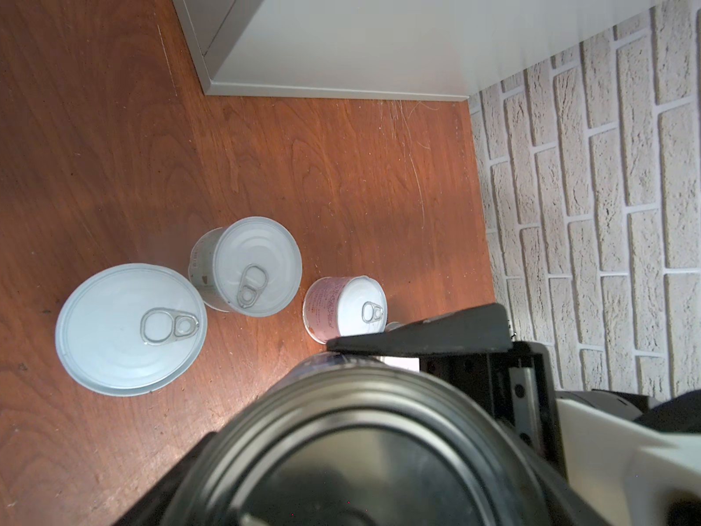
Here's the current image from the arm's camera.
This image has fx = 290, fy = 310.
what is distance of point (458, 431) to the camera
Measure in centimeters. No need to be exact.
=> ~6 centimeters
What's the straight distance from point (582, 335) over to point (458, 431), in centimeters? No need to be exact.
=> ~77 centimeters
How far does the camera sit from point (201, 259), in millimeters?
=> ~236 millimeters
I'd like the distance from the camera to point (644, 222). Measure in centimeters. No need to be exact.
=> ~52 centimeters
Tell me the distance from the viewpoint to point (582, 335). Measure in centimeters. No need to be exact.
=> ~64 centimeters
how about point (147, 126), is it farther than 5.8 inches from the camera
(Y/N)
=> Y
